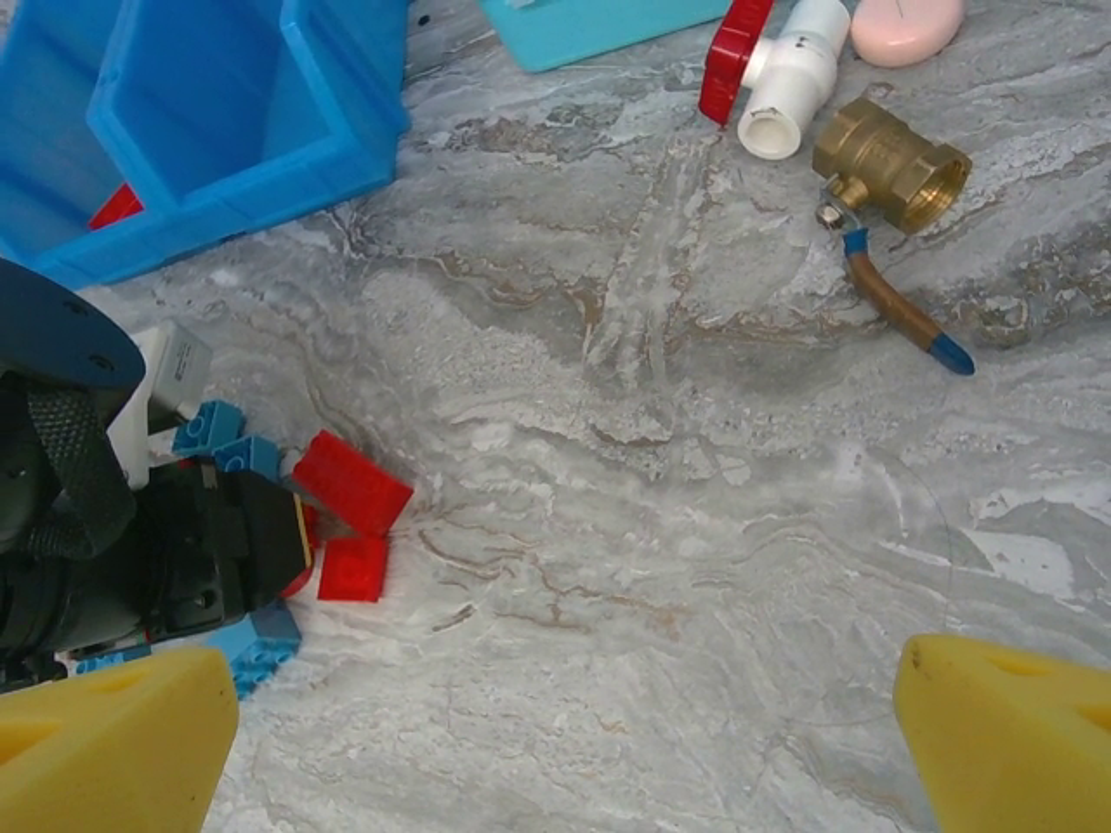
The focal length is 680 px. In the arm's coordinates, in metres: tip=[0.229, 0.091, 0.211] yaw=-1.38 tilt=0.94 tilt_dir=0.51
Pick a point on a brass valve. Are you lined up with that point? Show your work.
Brass valve: at (889, 165)
Where the gripper would land, going straight down: (770, 706)
Gap right in the image ~ 0.085 m
Gap up in the image ~ 0.206 m
Image right, in the arm's axes = (cos(yaw), sin(yaw)) = (cos(-1.38), sin(-1.38)) = (0.190, -0.982)
Image up, in the arm's axes = (-sin(yaw), cos(yaw)) = (0.982, 0.190)
Move = gap right * image right + gap up * image up = 0.085 * (0.190, -0.982) + 0.206 * (0.982, 0.190) = (0.218, -0.044) m
Target = tip + move = (0.229, 0.091) + (0.218, -0.044) = (0.447, 0.047) m
Length of the move = sqrt(0.218**2 + (-0.044)**2) = 0.222 m
Lined up (within 0.02 m)? 0.222 >= 0.02, so no
